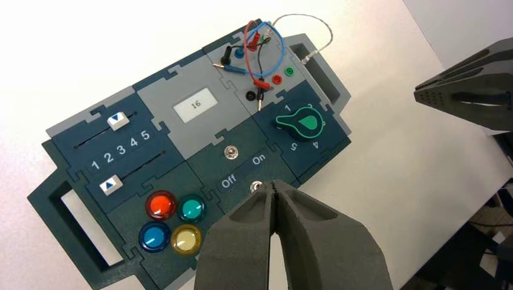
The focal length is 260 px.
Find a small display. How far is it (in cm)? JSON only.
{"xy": [195, 104], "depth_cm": 32.5}
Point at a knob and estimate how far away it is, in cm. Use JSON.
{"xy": [300, 124], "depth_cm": 33.2}
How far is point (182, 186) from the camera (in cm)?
30.2
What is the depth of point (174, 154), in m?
0.31
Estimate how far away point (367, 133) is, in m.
0.48
